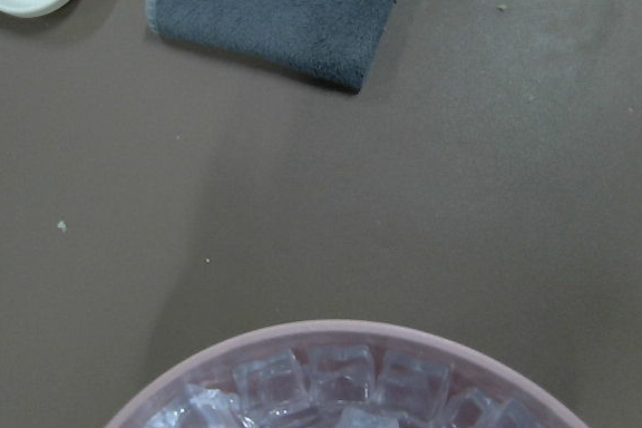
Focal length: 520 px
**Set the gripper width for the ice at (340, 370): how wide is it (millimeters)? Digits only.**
25

